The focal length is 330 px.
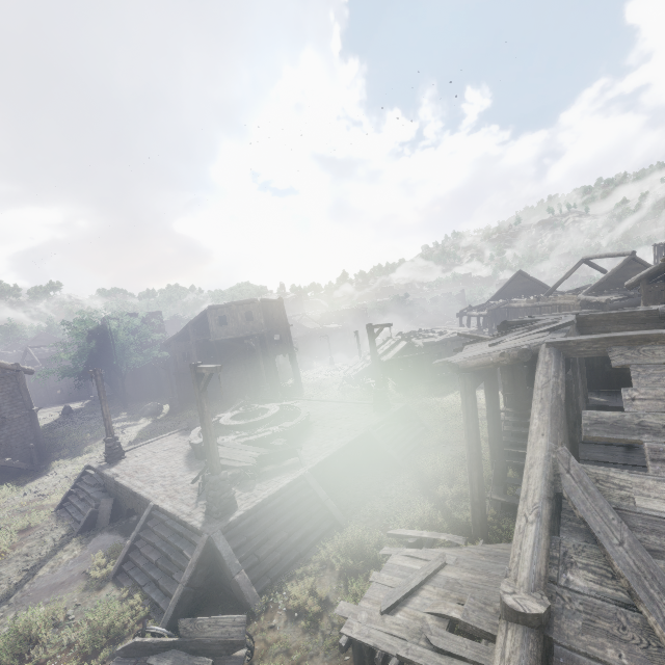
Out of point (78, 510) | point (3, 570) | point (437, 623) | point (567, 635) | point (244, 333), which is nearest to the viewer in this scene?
point (567, 635)

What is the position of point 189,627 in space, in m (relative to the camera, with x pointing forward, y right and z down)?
(7.04, -3.02, 6.24)

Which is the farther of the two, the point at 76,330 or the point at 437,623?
the point at 76,330

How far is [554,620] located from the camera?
409 cm

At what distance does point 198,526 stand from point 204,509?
1.12 m

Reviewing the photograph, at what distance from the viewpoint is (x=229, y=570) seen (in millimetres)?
8914

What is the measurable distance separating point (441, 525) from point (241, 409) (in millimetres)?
10845

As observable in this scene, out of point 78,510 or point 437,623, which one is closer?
point 437,623

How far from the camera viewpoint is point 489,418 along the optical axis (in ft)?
36.5

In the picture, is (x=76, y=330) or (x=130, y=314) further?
(x=130, y=314)

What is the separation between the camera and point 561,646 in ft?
12.8

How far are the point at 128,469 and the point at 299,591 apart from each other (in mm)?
11005

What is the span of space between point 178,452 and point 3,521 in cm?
807

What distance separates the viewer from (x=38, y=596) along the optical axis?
404 inches

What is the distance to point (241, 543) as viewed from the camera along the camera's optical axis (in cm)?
959

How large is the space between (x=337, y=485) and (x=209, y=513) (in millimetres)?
5454

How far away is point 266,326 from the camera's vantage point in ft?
108

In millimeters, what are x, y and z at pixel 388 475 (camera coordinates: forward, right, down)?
(14219, 2377, 6110)

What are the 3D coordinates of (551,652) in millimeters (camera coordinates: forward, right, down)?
(3994, 2627, 3838)

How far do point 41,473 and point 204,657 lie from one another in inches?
854

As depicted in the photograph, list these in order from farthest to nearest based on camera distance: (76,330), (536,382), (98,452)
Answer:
(76,330), (98,452), (536,382)

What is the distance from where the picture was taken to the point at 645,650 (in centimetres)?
359

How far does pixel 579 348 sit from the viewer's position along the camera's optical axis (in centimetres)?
731
